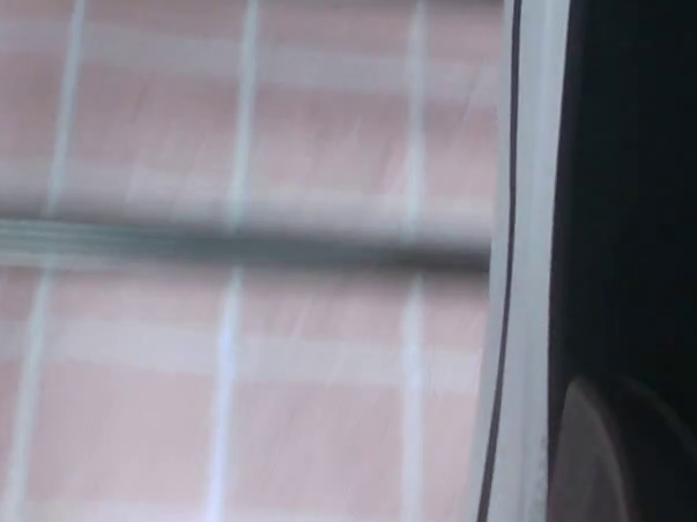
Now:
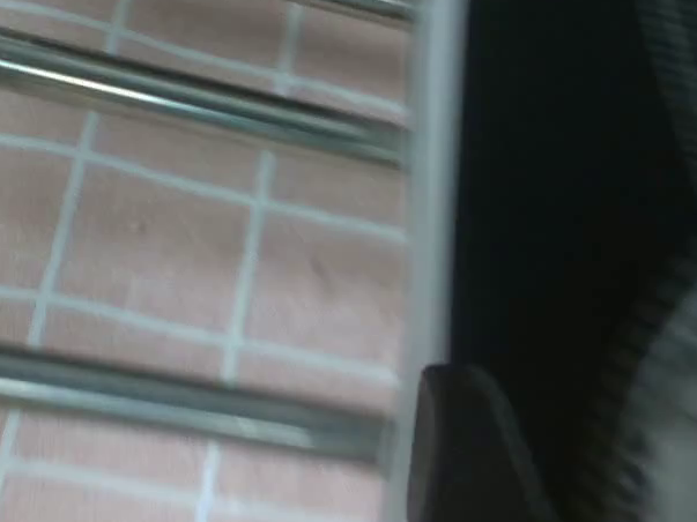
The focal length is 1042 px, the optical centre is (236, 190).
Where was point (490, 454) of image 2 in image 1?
on the gripper
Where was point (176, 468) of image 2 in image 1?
[203, 317]
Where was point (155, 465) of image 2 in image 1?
[183, 317]
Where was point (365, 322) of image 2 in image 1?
[378, 157]
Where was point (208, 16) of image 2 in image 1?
out of view
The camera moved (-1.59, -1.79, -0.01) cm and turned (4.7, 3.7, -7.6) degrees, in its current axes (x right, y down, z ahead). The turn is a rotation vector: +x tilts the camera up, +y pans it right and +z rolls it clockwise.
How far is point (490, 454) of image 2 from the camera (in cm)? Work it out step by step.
Same point in image 1: it moves with the camera, so can't triangulate
Depth by eye ≈ 9.7 cm
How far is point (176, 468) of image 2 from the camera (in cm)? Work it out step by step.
Same point in image 1: (203, 317)
Lens distortion: small
Corrected for the turn = (203, 317) rotated by (-4.7, -3.7, 7.6) degrees = (112, 395)
Parallax in y = 395 − 468 = -73 px
Pixels from centre = 395 − 190 = 205 px
Depth = (focal length × move down − pixels from centre × move ahead) / parallax = (1042 × (-1.79) − 205 × (-0.01)) / (-73) = (-1865.18 − (-2.05)) / (-73) = -1863.13 / (-73) = 25.5 cm
